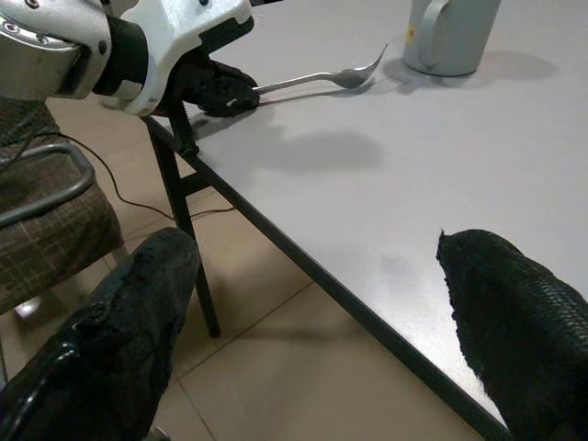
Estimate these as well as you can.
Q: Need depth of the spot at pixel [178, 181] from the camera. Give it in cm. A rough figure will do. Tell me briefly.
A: The depth of the spot at pixel [178, 181] is 61 centimetres.
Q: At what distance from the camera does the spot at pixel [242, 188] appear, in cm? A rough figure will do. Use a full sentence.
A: The camera sees the spot at pixel [242, 188] at a depth of 28 centimetres.
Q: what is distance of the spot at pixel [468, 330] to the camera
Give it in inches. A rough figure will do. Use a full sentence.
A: The distance from the camera to the spot at pixel [468, 330] is 3 inches.
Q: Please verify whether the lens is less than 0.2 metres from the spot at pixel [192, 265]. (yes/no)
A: Yes.
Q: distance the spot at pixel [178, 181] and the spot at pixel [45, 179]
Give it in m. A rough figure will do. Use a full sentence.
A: The direct distance between the spot at pixel [178, 181] and the spot at pixel [45, 179] works out to 0.32 metres.
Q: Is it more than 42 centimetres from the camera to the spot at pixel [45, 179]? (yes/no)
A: Yes.
